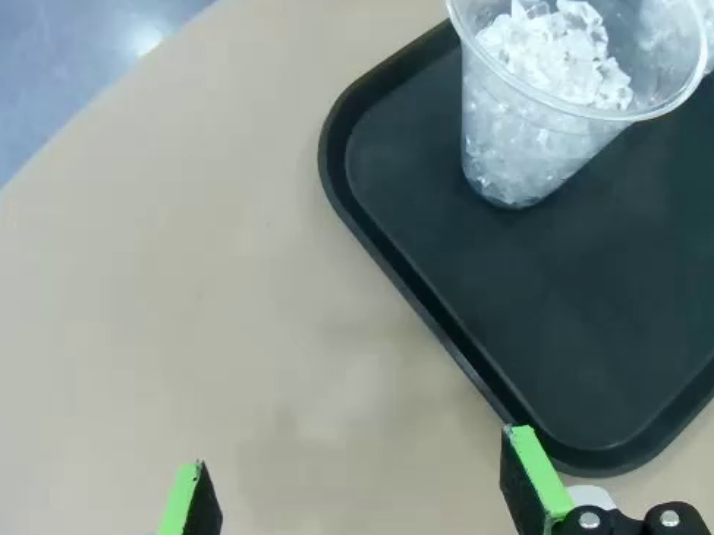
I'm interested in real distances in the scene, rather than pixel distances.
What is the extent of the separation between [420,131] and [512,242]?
84mm

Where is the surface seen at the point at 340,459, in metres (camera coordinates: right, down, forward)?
(-0.008, 0.101, 0.269)

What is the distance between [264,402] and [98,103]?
23.7 centimetres

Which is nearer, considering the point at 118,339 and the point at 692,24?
the point at 692,24

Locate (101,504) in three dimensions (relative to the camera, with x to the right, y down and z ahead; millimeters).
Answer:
(-155, 144, 275)

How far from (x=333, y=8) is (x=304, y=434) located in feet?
0.88

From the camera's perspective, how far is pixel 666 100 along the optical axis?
142 mm

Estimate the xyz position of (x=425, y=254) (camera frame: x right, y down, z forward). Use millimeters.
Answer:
(38, -7, 288)

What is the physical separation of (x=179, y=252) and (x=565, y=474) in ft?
0.82

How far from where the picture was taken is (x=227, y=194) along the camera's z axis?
0.31m

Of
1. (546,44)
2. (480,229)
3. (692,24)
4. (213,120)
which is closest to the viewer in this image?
(692,24)

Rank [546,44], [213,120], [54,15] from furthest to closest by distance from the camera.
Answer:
[54,15] → [213,120] → [546,44]

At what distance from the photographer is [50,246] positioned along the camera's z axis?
1.029ft

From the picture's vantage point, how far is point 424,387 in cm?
27.2

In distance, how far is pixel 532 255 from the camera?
0.924 ft

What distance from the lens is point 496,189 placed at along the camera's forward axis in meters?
0.27

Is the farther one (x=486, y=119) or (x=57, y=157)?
(x=57, y=157)

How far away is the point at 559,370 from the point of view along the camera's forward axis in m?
0.27

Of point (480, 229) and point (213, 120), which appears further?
point (213, 120)

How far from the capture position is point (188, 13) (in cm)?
140.2

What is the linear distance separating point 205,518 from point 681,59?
0.20 meters

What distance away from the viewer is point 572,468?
0.807ft

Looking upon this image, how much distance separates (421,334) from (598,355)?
99 millimetres
